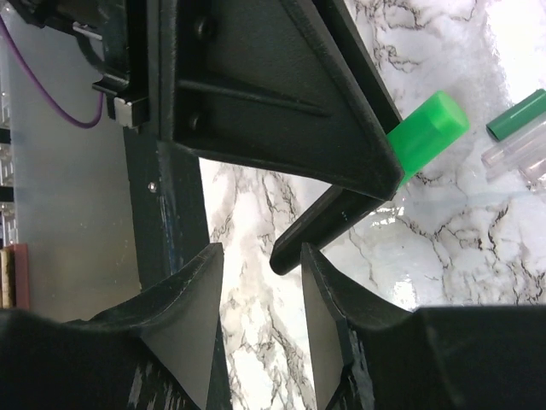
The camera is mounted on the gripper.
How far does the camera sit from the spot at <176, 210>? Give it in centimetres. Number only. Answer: 36.0
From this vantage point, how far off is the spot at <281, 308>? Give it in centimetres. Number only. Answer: 28.1
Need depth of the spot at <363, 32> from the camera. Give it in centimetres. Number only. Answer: 24.3
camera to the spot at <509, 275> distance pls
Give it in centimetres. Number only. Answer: 19.1
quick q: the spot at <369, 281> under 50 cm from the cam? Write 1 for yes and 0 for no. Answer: 1
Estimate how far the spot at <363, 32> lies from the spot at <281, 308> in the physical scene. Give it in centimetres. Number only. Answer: 22.4
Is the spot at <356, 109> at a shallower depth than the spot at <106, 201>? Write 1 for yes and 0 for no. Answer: 1
